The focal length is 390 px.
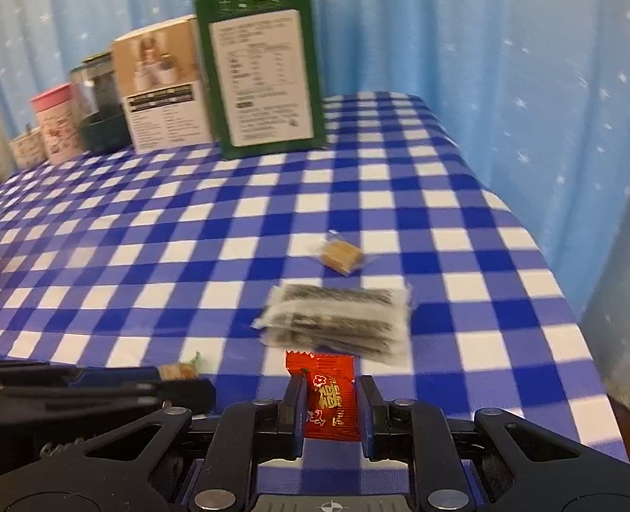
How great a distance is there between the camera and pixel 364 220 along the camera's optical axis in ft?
1.086

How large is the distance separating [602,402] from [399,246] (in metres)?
0.184

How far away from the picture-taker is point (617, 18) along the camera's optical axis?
0.461 metres

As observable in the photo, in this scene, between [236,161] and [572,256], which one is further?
[572,256]

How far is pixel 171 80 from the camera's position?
49.0 centimetres

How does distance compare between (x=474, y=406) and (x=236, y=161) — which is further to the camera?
(x=236, y=161)

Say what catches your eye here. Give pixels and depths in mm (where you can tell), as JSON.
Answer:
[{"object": "seaweed packets", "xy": [338, 321], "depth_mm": 218}, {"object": "green-wrapped candy", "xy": [181, 371]}]

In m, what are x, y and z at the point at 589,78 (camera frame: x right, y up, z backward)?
(0.486, 0.334, -0.540)

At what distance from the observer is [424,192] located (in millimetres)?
354

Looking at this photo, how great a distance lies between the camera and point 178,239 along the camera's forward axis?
0.345m

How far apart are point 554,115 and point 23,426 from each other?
80.9 cm

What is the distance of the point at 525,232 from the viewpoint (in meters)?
0.299

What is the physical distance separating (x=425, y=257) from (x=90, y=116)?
24.42 inches

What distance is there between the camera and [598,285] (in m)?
0.821

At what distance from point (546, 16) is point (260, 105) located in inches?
20.50

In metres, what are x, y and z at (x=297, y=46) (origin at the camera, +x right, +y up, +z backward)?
(-0.021, 0.228, -0.390)

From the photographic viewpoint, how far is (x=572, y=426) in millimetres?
162

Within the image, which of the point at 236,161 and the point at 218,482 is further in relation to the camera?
the point at 236,161
